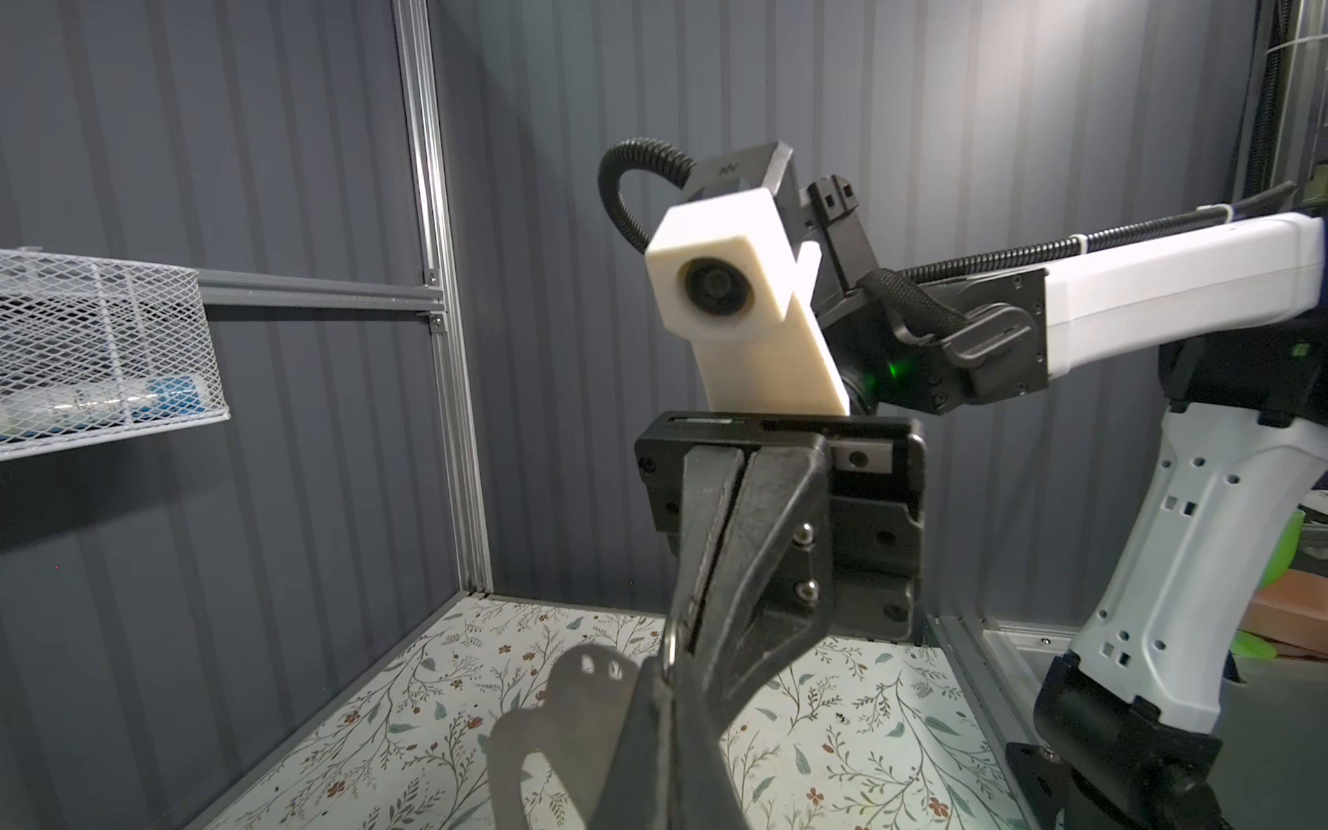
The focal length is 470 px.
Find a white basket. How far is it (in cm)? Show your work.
Position in the image: (117, 335)
Endpoints: (114, 260), (114, 438)
Size in pixels = 438 - 260 = 178 px
Actual size ~ 10.9 cm
Distance = focal length * actual size / size in pixels = 470 * 10.9 / 178 = 28.8 cm
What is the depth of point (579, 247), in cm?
69.0
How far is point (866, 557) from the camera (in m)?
0.161
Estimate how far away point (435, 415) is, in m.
0.755
